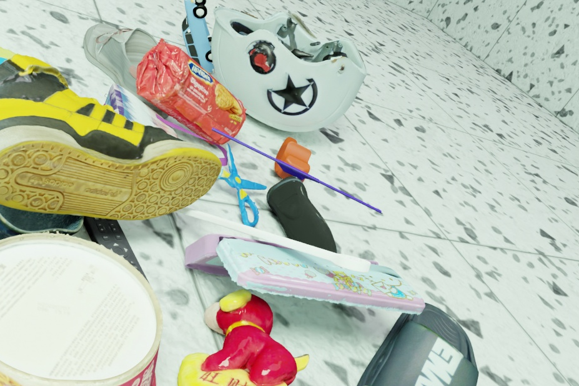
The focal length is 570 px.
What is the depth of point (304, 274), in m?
0.544
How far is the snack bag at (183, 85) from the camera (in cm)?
76.4
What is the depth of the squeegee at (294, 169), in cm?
82.6
